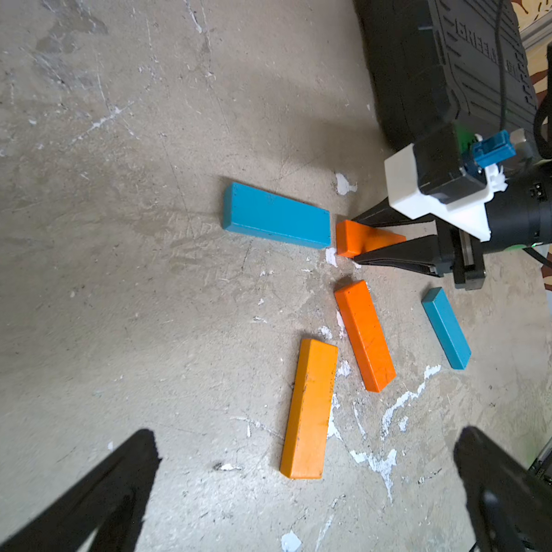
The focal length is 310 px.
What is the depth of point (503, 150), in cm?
15.7
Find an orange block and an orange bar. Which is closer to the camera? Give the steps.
Orange block: pixel (319, 355), depth ≈ 23.5 cm
Orange bar: pixel (358, 238), depth ≈ 28.3 cm
Comparison: 23.5 < 28.3
Closer to the camera: orange block
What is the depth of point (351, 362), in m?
0.274
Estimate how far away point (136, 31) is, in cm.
20.4
